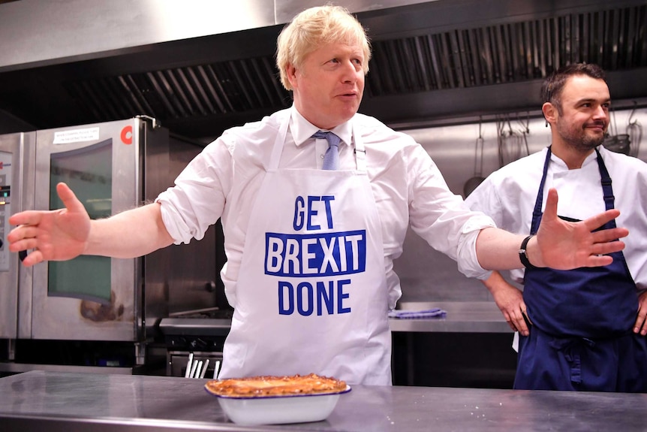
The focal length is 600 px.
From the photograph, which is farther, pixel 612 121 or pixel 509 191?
pixel 612 121

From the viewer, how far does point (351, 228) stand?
1.68 metres

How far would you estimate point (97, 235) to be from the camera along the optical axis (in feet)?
4.67

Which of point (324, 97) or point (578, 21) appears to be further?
point (578, 21)

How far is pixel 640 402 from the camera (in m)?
1.19

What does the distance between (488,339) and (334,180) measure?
2.03 metres

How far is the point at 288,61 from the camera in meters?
1.81

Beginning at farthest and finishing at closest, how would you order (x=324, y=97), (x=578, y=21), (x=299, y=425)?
(x=578, y=21) → (x=324, y=97) → (x=299, y=425)

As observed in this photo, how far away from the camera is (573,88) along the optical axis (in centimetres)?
219

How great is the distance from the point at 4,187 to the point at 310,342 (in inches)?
98.9

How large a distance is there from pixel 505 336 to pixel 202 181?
219 centimetres

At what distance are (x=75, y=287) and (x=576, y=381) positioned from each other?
8.17ft

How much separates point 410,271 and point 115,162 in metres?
1.75

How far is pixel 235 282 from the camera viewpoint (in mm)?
1759

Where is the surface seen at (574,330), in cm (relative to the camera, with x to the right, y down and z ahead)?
(81, 37, 194)

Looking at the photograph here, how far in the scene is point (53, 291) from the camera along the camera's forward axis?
3.22 meters

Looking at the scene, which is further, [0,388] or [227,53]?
[227,53]

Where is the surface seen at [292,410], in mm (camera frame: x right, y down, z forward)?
(-54, 336, 1039)

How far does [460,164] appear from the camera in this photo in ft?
11.6

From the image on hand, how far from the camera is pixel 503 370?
332 centimetres

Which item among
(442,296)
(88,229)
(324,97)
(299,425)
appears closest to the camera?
(299,425)

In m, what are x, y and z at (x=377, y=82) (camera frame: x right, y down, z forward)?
(0.31, -0.76, 3.41)

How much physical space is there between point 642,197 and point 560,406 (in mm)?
1231
